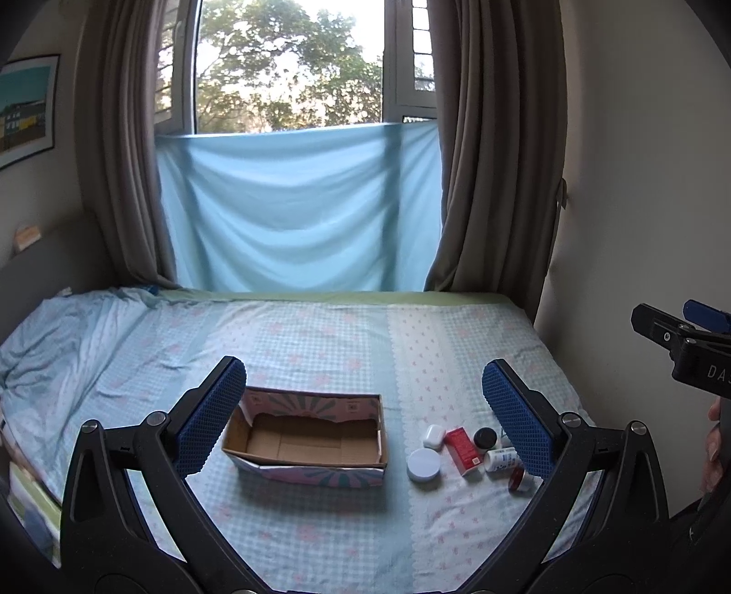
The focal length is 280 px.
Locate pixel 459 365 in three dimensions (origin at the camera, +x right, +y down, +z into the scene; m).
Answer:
(0.257, 0.238, 0.724)

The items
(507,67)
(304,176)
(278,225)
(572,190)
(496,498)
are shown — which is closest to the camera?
(496,498)

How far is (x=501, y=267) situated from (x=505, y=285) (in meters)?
0.103

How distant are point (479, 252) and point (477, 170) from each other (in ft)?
0.985

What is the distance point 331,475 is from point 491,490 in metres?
0.323

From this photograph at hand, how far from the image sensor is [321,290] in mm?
1287

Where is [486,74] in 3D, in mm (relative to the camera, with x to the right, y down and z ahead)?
(372, -637, 641)

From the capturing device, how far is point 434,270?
3.509 feet

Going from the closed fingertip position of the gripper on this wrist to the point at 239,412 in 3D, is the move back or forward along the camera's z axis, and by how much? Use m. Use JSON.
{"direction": "forward", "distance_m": 0.380}

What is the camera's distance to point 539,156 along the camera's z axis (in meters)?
0.797

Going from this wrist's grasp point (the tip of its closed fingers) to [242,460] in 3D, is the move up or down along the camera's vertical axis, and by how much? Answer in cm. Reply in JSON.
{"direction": "down", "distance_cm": 29.5}

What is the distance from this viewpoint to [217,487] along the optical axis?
0.400 metres

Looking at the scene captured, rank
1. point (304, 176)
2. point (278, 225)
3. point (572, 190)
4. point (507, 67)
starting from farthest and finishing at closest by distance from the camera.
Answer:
point (278, 225)
point (304, 176)
point (572, 190)
point (507, 67)

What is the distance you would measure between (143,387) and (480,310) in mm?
1122

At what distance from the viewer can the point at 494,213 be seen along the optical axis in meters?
0.907

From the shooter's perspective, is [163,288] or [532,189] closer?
[532,189]

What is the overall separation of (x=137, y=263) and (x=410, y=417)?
1.234 m

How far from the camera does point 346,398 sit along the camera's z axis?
54.7 cm

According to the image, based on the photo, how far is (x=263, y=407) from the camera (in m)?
0.569

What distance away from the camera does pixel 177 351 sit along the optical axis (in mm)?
735

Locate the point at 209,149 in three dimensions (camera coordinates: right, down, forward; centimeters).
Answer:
(-66.7, -55.4, 96.7)

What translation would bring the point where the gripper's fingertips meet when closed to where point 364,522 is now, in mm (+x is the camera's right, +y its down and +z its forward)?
(-3, 413, 245)

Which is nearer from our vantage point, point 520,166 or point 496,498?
point 496,498

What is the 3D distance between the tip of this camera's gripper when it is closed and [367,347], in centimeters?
68.8

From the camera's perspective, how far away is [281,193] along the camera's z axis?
107.6cm

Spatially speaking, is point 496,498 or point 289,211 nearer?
point 496,498

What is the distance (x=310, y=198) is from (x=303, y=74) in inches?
20.84
